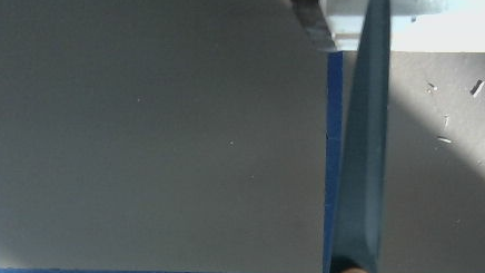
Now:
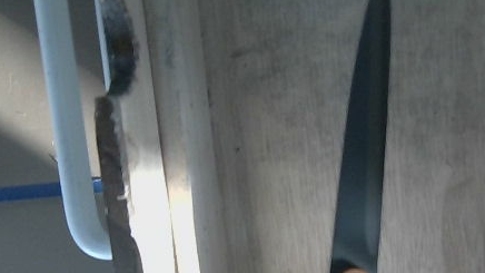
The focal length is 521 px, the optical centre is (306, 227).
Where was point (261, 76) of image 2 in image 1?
out of view
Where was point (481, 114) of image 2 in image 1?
out of view
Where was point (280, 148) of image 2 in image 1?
out of view
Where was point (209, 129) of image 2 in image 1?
out of view
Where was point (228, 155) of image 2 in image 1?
out of view
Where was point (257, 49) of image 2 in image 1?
out of view
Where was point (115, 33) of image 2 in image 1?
out of view
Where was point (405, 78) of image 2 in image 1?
out of view
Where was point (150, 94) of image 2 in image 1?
out of view
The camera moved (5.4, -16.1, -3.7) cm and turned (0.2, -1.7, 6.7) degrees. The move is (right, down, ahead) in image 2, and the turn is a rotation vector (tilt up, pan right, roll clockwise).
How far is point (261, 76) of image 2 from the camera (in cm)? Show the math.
Match in image 1: out of view, so can't triangulate
Depth ≈ 23.2 cm
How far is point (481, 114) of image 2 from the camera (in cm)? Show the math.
Match in image 1: out of view, so can't triangulate
Depth ≈ 22.1 cm
